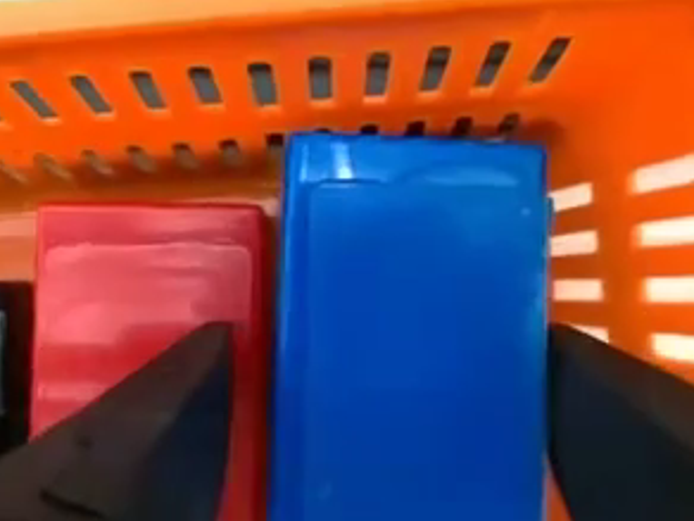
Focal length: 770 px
Seen from the camera, the orange tray at column 260, row 5 lies at a depth of 7 cm.
From the viewpoint of this photo, the spot at pixel column 241, row 453 is 11 cm away.
The spot at pixel column 690, row 3 appears at a camera distance of 8 cm.
From where the picture was taken, the spot at pixel column 502, row 386 is about 10 cm away.
The depth of the spot at pixel column 362, row 274 is 10 cm.
The picture puts the spot at pixel column 452, row 381 at a depth of 9 cm.
The picture puts the spot at pixel column 474, row 67 at a depth of 9 cm.
